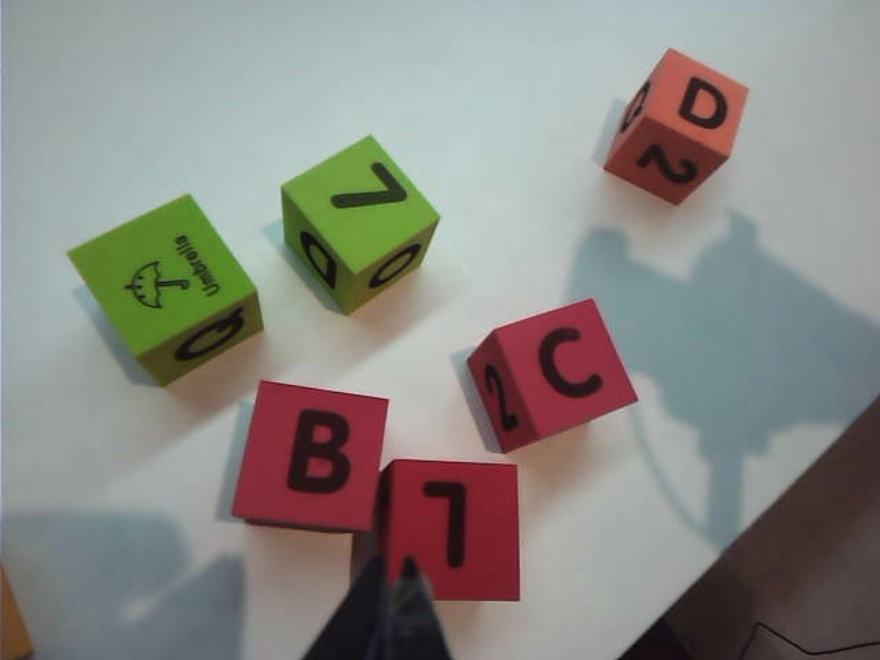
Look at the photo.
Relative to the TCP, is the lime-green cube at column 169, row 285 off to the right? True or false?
false
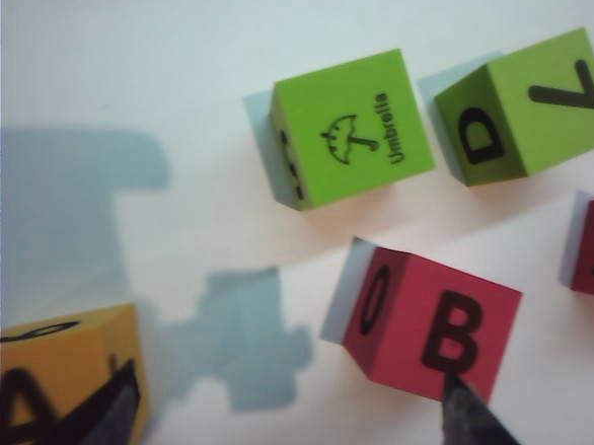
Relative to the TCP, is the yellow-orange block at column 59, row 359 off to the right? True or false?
false
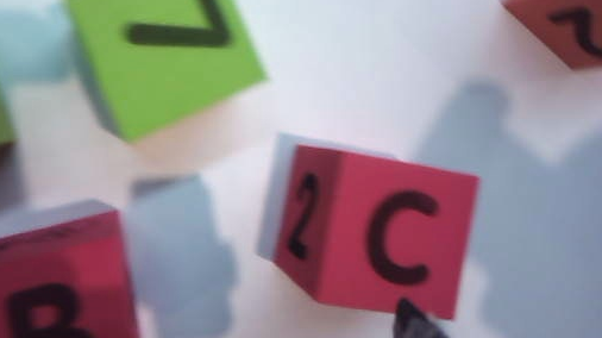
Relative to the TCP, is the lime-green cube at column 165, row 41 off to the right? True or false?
false
